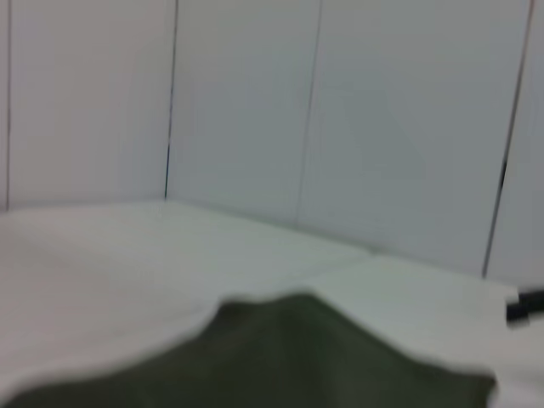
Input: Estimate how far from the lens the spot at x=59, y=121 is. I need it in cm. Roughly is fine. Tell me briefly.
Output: The spot at x=59, y=121 appears at a camera distance of 103cm.
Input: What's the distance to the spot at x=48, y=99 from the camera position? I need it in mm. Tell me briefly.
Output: The distance from the camera to the spot at x=48, y=99 is 1003mm.
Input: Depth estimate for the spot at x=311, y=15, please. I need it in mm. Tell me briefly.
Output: Looking through the camera, the spot at x=311, y=15 is about 1009mm away.
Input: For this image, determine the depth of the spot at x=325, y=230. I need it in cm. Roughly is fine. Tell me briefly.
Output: Measured from the camera, the spot at x=325, y=230 is 104cm away.
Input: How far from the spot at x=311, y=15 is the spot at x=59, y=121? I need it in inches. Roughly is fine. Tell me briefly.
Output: The distance separating the spot at x=59, y=121 and the spot at x=311, y=15 is roughly 21in.
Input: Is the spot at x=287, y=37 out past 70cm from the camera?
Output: Yes
